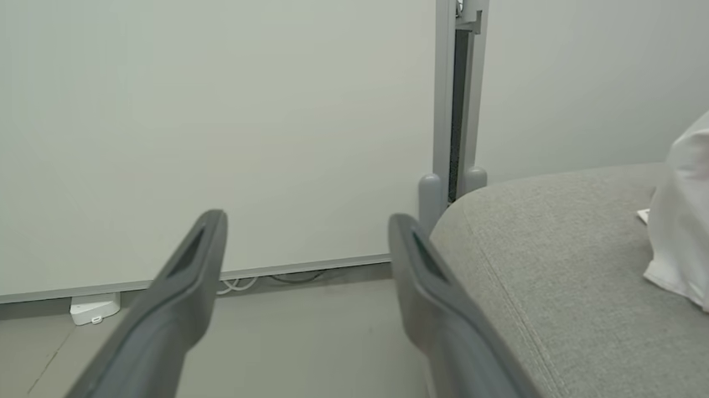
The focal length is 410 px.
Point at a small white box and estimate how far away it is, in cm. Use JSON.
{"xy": [92, 307], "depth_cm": 84.1}
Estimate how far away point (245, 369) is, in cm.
69.9
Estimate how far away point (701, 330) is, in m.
0.231
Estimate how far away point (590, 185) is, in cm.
40.5
